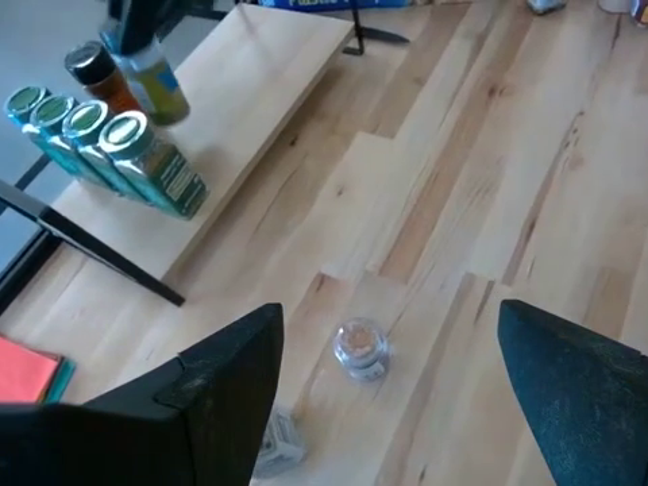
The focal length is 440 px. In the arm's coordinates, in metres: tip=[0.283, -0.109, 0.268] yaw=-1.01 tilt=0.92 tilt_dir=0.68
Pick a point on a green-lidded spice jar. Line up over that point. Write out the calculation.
Green-lidded spice jar: pixel (56, 107)
Going straight down, the gripper lands at: (416, 457)
Offset right in the image ≈ -0.303 m
Offset up in the image ≈ 0.280 m
Image right, in the arm's axes = (cos(yaw), sin(yaw)) = (cos(-1.01), sin(-1.01)) = (0.532, -0.847)
Image up, in the arm's axes = (-sin(yaw), cos(yaw)) = (0.847, 0.532)
Move = offset right × image right + offset up × image up = -0.303 × (0.532, -0.847) + 0.280 × (0.847, 0.532) = (0.076, 0.406) m
New position = tip + move = (0.283, -0.109) + (0.076, 0.406) = (0.359, 0.297) m
Length of the move = √(0.076² + 0.406²) = 0.413 m
Lined up before moving (within 0.02 m)? 0.413 ≥ 0.02, so no
